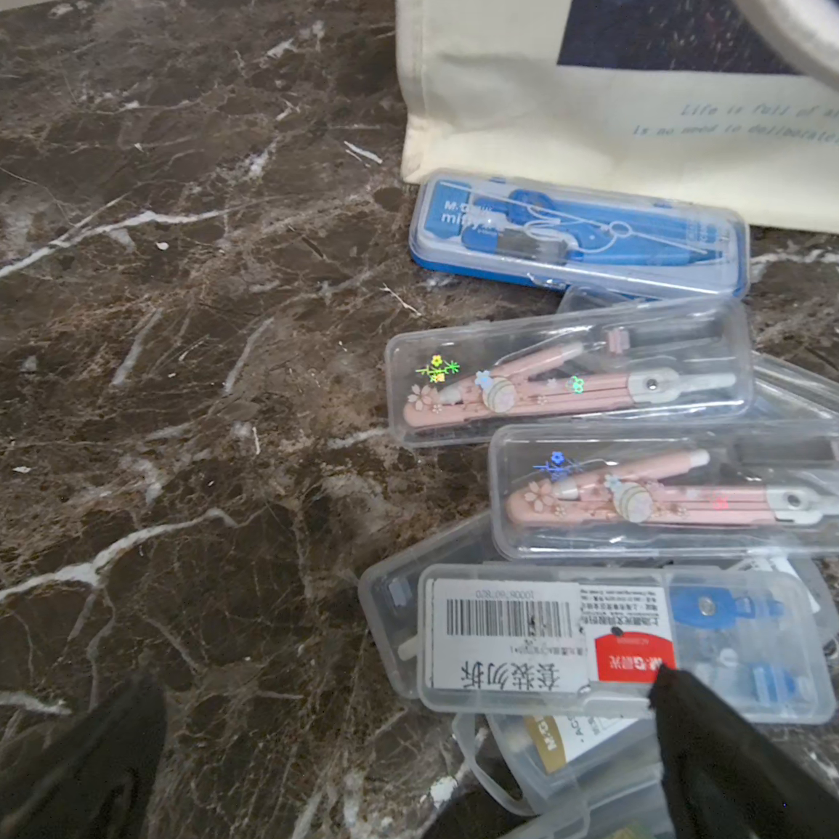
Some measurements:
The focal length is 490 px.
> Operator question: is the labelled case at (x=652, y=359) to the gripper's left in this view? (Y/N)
N
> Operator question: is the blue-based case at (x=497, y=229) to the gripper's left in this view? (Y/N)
N
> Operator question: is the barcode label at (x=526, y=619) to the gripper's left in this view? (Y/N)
N
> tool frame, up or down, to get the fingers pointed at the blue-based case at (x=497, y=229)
up
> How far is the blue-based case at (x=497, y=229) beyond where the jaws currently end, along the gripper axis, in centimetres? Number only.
18.8
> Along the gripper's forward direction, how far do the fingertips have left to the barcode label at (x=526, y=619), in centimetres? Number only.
4.8
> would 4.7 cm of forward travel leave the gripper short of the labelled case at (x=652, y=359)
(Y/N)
Y
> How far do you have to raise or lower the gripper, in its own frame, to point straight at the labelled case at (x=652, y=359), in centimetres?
2.4 up
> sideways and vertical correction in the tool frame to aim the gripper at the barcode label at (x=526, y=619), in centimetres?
3.7 right and 3.2 down
